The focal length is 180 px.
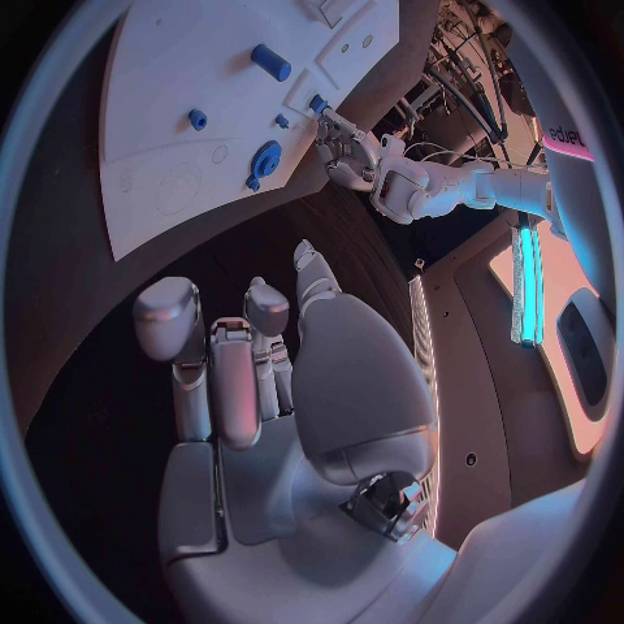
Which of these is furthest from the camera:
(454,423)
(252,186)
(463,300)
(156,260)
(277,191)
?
(463,300)

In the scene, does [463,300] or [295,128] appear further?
[463,300]

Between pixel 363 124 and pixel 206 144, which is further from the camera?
pixel 363 124

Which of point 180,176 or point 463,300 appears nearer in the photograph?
point 180,176

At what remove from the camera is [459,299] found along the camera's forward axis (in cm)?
166.3

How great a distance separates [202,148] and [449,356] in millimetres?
2061

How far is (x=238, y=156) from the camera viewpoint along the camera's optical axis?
0.207m

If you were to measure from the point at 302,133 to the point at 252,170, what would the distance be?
0.126 meters

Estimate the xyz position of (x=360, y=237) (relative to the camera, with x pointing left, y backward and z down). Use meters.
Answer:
(-0.616, -1.887, -0.685)

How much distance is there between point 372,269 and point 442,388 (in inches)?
48.07

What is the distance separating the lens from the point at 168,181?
0.449ft

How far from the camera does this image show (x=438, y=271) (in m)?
2.236

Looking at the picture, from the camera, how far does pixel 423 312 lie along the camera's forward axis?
2.042 m

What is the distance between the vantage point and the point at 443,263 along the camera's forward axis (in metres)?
2.227

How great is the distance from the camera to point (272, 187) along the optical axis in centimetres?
37.8

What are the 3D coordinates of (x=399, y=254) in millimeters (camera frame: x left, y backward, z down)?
(-1448, -2460, -721)

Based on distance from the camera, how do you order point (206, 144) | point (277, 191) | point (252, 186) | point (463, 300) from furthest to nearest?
point (463, 300) → point (277, 191) → point (252, 186) → point (206, 144)

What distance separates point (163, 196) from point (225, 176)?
0.102m

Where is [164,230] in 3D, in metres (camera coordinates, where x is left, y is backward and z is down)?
(0.199, -0.186, -0.091)

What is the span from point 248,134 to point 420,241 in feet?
9.461

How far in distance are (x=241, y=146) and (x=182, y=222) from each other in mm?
128

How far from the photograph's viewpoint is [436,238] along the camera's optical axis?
221.3cm

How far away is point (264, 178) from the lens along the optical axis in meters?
0.316
